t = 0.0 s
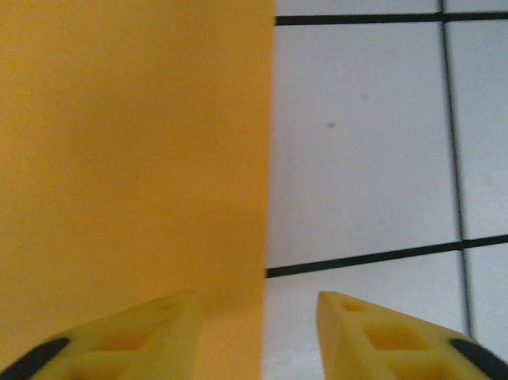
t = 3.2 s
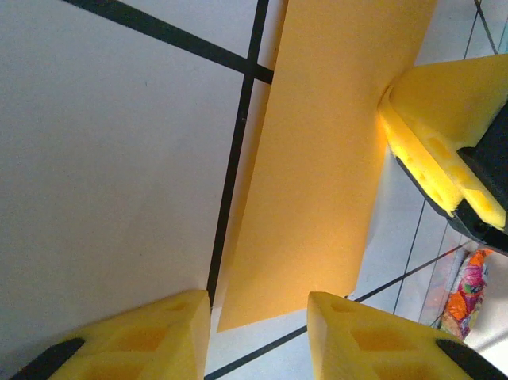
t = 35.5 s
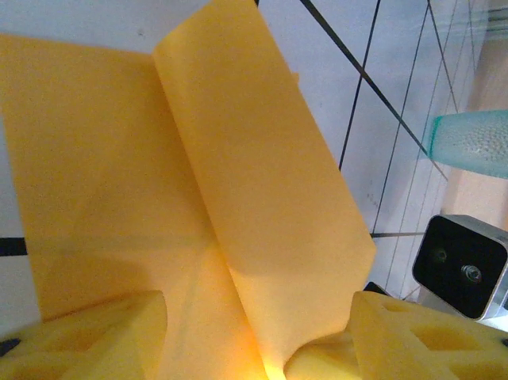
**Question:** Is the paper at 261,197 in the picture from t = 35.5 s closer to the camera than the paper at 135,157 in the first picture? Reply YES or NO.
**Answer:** YES

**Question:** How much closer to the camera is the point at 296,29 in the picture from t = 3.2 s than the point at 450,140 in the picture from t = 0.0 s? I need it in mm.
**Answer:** 42

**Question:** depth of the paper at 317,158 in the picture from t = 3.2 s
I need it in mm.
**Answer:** 118

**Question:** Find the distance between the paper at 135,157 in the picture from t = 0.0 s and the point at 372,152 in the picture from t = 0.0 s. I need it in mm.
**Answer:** 95

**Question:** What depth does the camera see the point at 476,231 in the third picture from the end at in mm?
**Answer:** 139

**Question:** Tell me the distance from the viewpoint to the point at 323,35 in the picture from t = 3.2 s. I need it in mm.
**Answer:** 104

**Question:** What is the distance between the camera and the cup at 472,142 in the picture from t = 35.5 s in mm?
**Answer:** 333

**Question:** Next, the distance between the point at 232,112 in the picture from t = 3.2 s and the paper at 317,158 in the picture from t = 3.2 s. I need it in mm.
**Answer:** 45

